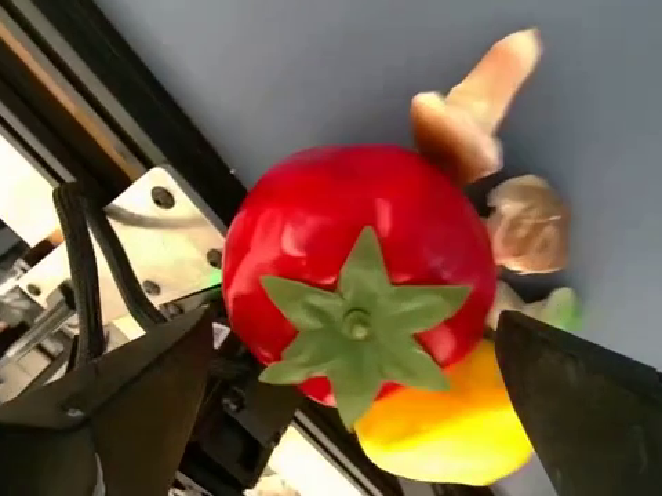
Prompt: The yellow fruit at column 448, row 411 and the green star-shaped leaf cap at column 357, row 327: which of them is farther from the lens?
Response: yellow fruit

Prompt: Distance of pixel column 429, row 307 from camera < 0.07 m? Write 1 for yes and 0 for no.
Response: 0

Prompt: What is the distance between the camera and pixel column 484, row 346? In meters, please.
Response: 0.143

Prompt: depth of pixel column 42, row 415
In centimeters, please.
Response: 5.8

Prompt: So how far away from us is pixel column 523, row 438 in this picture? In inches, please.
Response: 5.4

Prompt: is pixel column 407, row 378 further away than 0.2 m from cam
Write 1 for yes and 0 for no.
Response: 0

